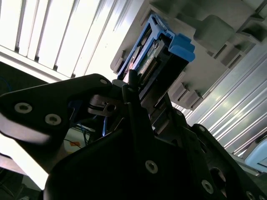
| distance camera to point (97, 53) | 32.7 cm |
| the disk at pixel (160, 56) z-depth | 12.6 cm |
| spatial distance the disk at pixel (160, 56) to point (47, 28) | 27.3 cm |
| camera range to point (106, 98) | 10.8 cm |
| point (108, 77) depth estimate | 35.4 cm |
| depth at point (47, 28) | 30.5 cm |
